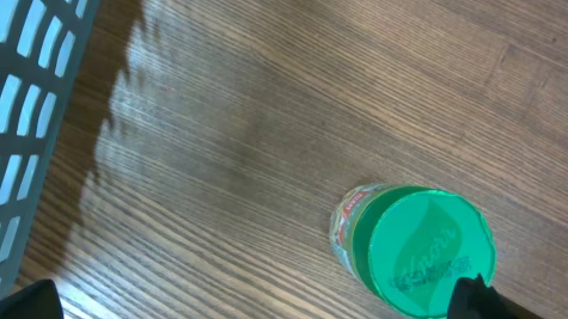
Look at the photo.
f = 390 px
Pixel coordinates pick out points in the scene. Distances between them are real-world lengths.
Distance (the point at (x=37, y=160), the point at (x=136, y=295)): 113 millimeters
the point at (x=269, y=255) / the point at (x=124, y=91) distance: 154 millimeters
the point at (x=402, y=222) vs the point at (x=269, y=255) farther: the point at (x=269, y=255)
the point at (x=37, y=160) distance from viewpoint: 217 millimeters
